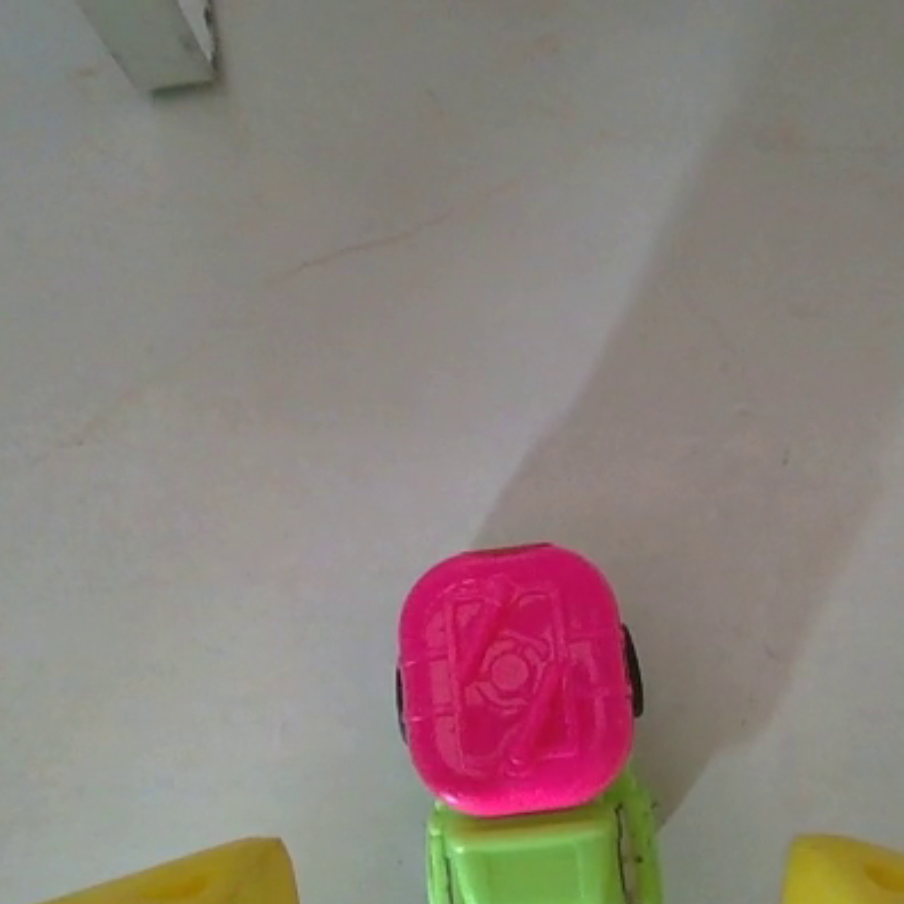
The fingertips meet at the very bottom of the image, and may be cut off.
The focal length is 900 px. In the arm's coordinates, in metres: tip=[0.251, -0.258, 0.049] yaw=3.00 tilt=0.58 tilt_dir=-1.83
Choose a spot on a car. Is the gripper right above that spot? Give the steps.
Car: at (518, 733)
Where the gripper would land: (535, 873)
Error right in the image: about -0.001 m
Error up in the image: about 0.015 m
Image right, in the arm's axes = (cos(yaw), sin(yaw)) = (cos(3.00), sin(3.00)) = (-0.990, 0.141)
Image up, in the arm's axes = (-sin(yaw), cos(yaw)) = (-0.141, -0.990)
Move = error right * image right + error up * image up = -0.001 * (-0.990, 0.141) + 0.015 * (-0.141, -0.990) = (-0.001, -0.015) m
Goal = tip + move = (0.251, -0.258) + (-0.001, -0.015) = (0.250, -0.273) m
Distance to move = sqrt((-0.001)^2 + (-0.015)^2) = 0.015 m
Lined up (within 0.02 m)? 0.015 < 0.02, so yes
